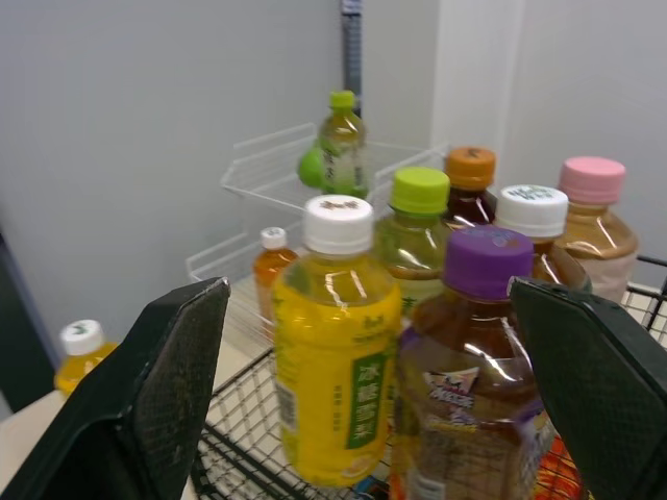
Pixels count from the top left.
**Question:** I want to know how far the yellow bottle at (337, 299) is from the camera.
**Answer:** 17.2 centimetres.

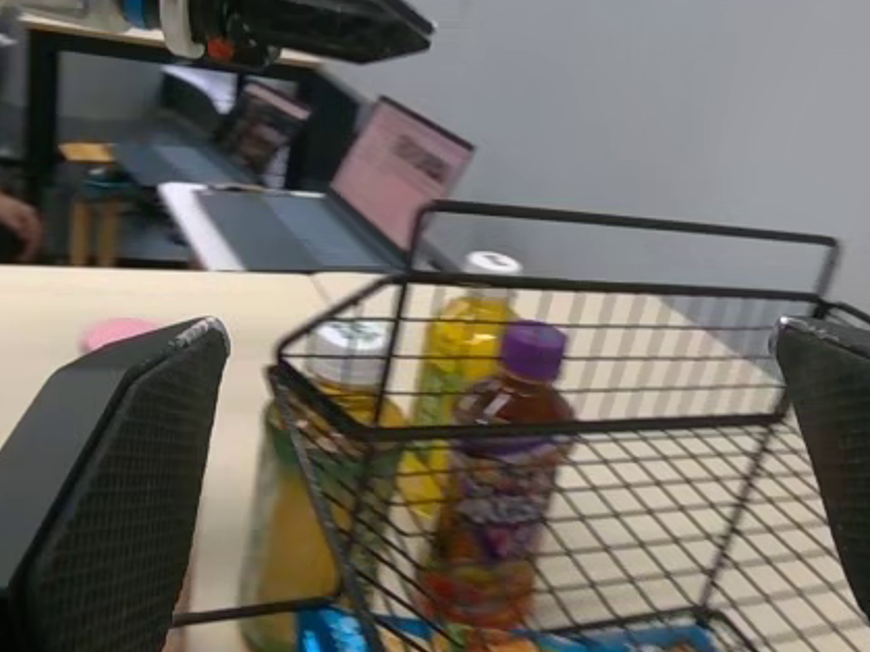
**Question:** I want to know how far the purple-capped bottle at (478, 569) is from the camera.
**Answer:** 36.1 centimetres.

